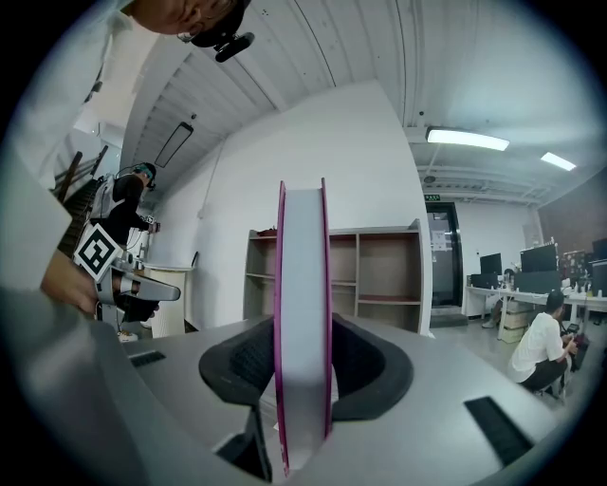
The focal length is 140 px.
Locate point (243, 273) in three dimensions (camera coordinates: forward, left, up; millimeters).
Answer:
(977, 459, -218)

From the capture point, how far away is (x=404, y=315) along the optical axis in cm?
54.4

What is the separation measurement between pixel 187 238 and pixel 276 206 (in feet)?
4.676

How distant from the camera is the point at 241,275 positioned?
98.4 cm

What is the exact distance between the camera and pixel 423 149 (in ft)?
4.755

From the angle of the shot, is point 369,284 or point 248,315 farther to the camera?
point 248,315

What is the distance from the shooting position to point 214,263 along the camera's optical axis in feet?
3.767

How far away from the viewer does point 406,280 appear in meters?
0.572

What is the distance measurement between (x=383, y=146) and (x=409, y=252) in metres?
0.649

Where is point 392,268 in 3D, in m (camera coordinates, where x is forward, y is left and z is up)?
(0.609, -0.403, -0.114)

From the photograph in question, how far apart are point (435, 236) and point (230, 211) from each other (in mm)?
3741

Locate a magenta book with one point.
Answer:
[302, 284]

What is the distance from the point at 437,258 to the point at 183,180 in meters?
5.358

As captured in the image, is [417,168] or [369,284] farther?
[417,168]

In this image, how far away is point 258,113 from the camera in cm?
132.3

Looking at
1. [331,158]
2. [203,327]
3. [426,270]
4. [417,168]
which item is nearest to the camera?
[426,270]

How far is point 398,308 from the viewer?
56.2 centimetres

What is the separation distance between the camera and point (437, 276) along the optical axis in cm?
234.9
